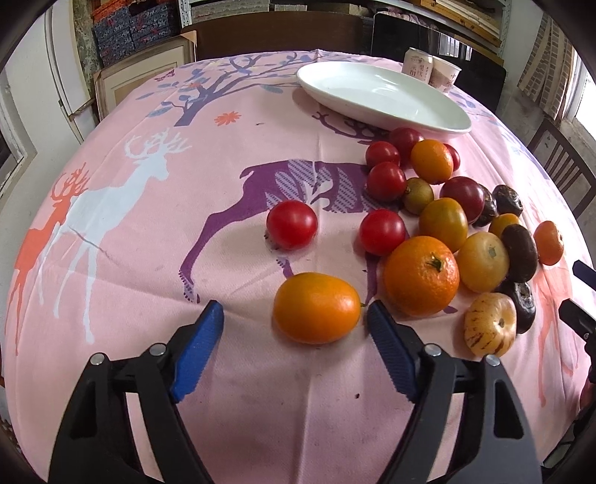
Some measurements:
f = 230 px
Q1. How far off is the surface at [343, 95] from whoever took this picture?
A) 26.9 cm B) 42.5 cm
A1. A) 26.9 cm

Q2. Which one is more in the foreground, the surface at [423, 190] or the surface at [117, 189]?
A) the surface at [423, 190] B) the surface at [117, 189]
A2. A) the surface at [423, 190]

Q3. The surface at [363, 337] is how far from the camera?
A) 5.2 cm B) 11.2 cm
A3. B) 11.2 cm

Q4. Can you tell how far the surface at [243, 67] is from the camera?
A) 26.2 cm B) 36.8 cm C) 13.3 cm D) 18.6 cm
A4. B) 36.8 cm

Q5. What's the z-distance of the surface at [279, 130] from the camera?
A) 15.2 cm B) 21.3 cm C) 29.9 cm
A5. B) 21.3 cm

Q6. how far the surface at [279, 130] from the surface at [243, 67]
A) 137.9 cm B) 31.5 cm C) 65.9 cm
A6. B) 31.5 cm

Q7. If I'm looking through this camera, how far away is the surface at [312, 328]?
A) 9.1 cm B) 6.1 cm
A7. A) 9.1 cm

